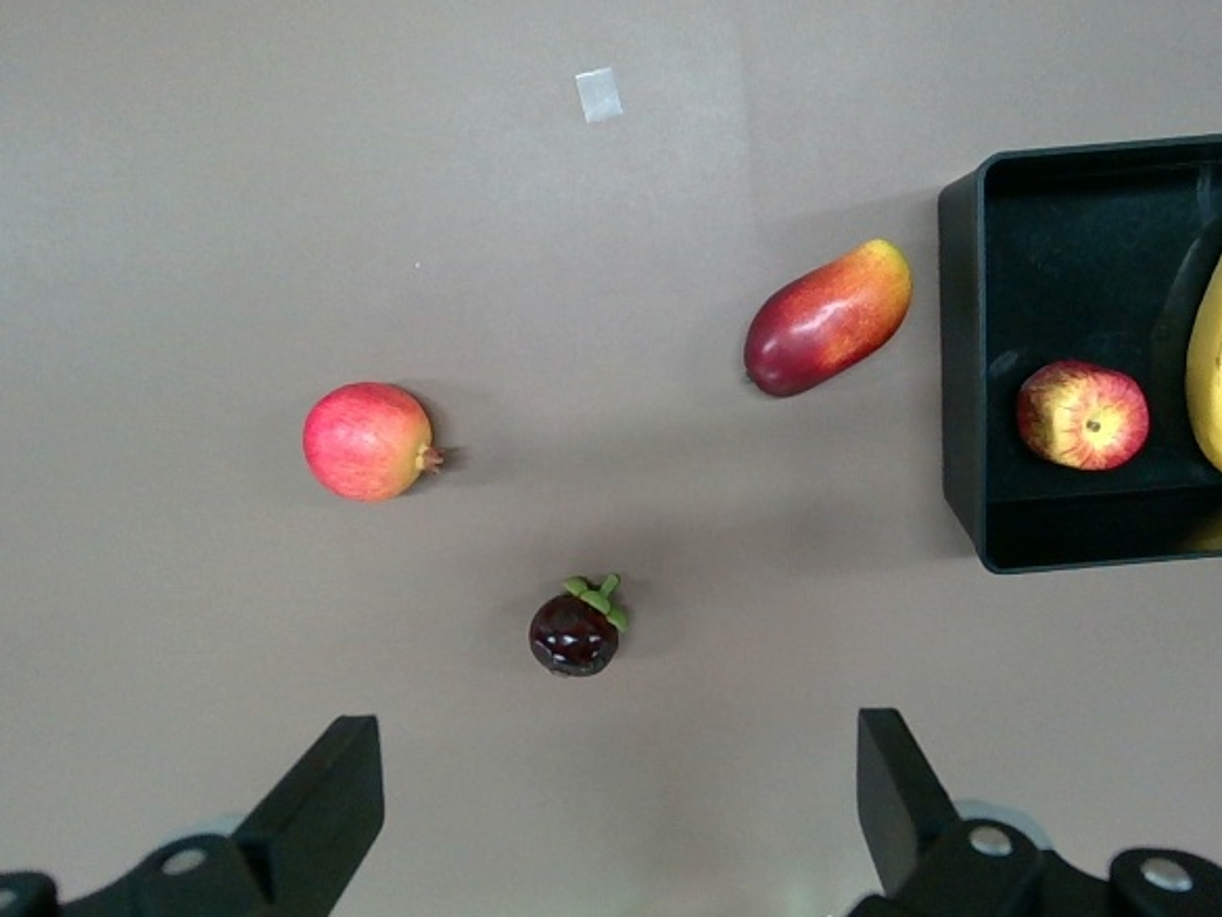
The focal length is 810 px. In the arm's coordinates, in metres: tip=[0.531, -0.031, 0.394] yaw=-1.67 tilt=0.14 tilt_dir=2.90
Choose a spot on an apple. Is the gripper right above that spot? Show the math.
Apple: at (1085, 416)
Where the gripper would land: (671, 385)
Gap right in the image ≈ 0.254 m
Gap up in the image ≈ -0.012 m
Image right, in the arm's axes = (cos(yaw), sin(yaw)) = (cos(-1.67), sin(-1.67)) = (-0.099, -0.995)
Image up, in the arm's axes = (-sin(yaw), cos(yaw)) = (0.995, -0.099)
Move = gap right × image right + gap up × image up = 0.254 × (-0.099, -0.995) + (-0.012) × (0.995, -0.099) = (-0.037, -0.252) m
Goal = tip + move = (0.531, -0.031) + (-0.037, -0.252) = (0.494, -0.283) m
Length of the move = √((-0.037)² + (-0.252)²) = 0.255 m
Lined up (within 0.02 m)? 0.255 ≥ 0.02, so no
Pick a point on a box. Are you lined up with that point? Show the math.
Box: at (961, 377)
Where the gripper would land: (671, 385)
Gap right in the image ≈ 0.182 m
Gap up in the image ≈ 0.011 m
Image right, in the arm's axes = (cos(yaw), sin(yaw)) = (cos(-1.67), sin(-1.67)) = (-0.099, -0.995)
Image up, in the arm's axes = (-sin(yaw), cos(yaw)) = (0.995, -0.099)
Move = gap right × image right + gap up × image up = 0.182 × (-0.099, -0.995) + 0.011 × (0.995, -0.099) = (-0.007, -0.182) m
Goal = tip + move = (0.531, -0.031) + (-0.007, -0.182) = (0.524, -0.213) m
Length of the move = √((-0.007)² + (-0.182)²) = 0.182 m
Lined up (within 0.02 m)? 0.182 ≥ 0.02, so no
